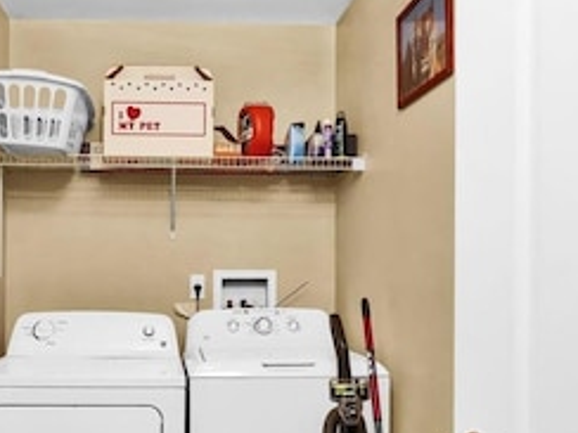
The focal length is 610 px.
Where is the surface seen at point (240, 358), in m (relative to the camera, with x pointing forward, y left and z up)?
(2.30, 0.20, -0.55)

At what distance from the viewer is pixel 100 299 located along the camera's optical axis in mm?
2851

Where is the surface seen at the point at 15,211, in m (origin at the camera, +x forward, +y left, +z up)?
(2.79, 1.32, 0.02)

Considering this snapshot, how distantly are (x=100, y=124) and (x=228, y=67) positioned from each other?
68cm

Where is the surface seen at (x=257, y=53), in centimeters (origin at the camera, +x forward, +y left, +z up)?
(316, 19, 77)

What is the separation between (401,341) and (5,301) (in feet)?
5.97

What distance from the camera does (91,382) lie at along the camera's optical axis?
6.44ft

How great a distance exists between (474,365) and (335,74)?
2409 mm

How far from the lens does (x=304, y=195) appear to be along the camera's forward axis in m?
3.12

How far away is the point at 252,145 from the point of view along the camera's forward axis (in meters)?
2.84

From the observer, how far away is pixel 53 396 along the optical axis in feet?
6.34

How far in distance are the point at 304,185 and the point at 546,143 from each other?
2.24 m

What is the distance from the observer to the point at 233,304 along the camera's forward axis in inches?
115

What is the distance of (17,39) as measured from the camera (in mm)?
2931

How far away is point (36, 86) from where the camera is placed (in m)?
2.43

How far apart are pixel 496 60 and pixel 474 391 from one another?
0.49 m

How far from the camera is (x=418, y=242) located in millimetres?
2150

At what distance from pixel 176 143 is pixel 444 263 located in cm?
127
